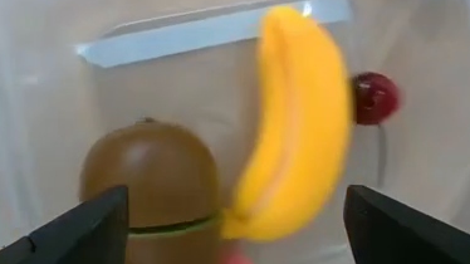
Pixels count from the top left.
If the kiwi gets towed away from the middle of the image, which side goes first, left or right?
left

If the kiwi is the target, which direction of camera turn would correct the aim, right or left?
left

